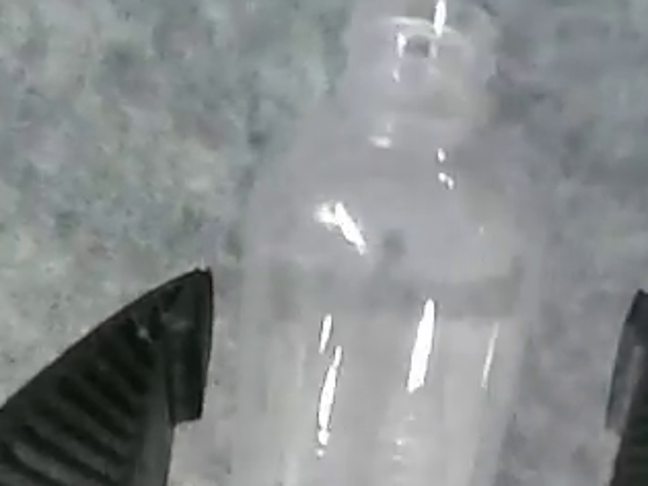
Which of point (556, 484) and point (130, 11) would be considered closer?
point (130, 11)

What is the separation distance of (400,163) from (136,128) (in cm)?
4.4

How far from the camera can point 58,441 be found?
0.101 m

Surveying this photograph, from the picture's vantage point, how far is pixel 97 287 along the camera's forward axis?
0.169 metres

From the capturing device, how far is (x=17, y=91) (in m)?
0.150

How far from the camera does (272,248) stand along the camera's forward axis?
15.3cm

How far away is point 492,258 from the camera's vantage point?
6.08 inches

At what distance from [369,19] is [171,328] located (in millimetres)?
55

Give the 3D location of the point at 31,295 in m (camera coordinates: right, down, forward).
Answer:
(-0.053, 0.009, 0.171)

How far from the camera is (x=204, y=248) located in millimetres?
163

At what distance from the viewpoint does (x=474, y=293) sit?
153mm

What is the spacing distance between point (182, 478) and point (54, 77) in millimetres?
88

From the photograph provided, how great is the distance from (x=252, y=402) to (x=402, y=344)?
0.128 ft

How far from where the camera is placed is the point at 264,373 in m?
0.169

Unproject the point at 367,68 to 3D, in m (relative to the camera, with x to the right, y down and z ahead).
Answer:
(0.007, -0.027, 0.144)

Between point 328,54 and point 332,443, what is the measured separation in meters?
0.068

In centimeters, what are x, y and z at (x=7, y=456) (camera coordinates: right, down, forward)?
(-3.3, 2.2, 9.8)

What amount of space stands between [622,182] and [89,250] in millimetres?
92

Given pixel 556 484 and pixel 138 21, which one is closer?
pixel 138 21

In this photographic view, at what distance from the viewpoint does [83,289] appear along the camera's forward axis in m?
0.170
